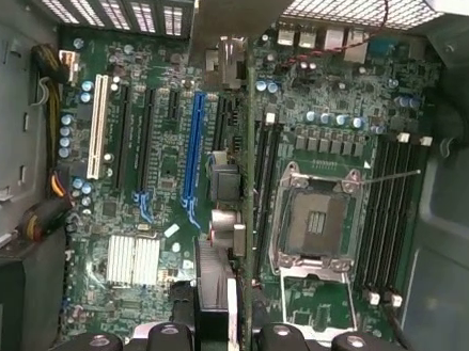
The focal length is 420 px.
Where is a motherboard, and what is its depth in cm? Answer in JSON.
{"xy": [154, 144], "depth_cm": 36.2}
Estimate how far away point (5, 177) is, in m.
0.275
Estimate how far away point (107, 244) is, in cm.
37.0
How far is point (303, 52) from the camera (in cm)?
35.0
